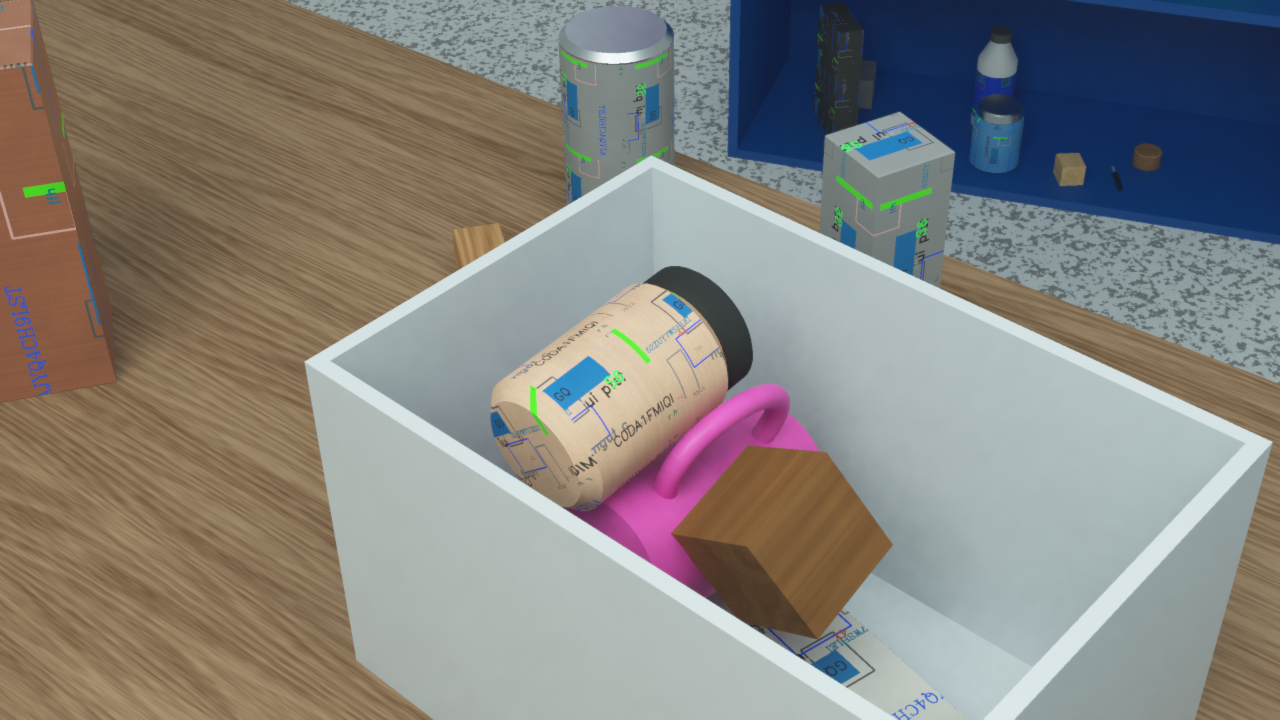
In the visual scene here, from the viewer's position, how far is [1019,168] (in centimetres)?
238.7

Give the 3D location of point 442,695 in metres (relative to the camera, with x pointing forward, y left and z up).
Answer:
(0.721, 0.083, -0.141)

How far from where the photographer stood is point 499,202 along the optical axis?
105.9cm

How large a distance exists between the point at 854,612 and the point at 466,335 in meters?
0.220

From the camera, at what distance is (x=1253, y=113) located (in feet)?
8.099

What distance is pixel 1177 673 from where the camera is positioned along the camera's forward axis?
0.652 meters

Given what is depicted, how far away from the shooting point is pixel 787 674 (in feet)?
1.755

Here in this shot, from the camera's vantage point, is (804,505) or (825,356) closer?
(804,505)

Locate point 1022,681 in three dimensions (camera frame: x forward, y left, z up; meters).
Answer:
(0.529, -0.118, -0.099)

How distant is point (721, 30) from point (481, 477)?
2.228m

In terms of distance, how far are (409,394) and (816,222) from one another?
0.399 m

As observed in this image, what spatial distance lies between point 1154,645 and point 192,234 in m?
0.649

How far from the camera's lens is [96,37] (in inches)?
48.82

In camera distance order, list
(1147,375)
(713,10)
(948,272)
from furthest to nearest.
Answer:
(713,10) → (948,272) → (1147,375)

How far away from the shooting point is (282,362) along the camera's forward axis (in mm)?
937

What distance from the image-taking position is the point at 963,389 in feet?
2.297

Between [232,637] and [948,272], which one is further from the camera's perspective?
[948,272]
